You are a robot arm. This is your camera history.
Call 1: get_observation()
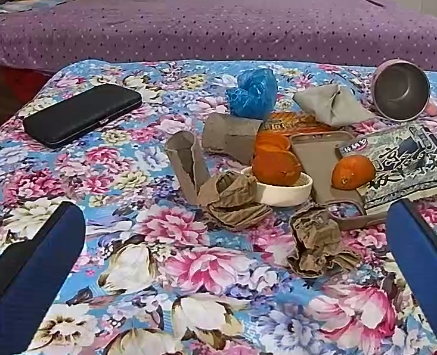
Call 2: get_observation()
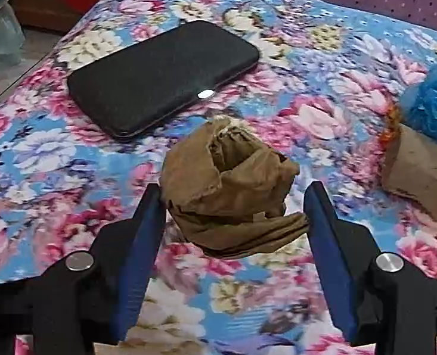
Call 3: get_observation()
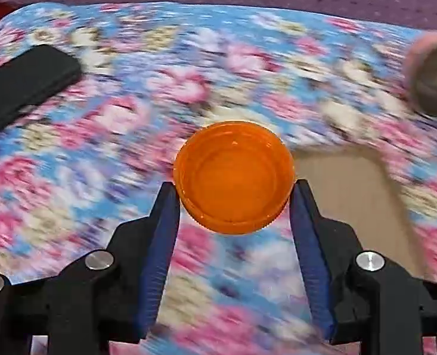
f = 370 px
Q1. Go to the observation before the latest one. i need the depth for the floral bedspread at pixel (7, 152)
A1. 21.3 centimeters

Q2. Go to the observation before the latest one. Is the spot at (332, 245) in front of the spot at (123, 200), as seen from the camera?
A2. yes

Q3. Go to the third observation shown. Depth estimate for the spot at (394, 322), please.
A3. 6.0 centimeters

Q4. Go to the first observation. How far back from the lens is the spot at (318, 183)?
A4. 33.0 centimeters

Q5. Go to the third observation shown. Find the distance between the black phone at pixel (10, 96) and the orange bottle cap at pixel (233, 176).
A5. 26.5 centimeters

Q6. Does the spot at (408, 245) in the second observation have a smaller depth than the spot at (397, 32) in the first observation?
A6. yes

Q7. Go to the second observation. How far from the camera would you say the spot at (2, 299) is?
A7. 7.1 centimeters

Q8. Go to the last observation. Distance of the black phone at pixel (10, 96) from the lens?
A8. 28.9 centimeters

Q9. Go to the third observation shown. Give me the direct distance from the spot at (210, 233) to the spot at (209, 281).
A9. 3.4 centimeters

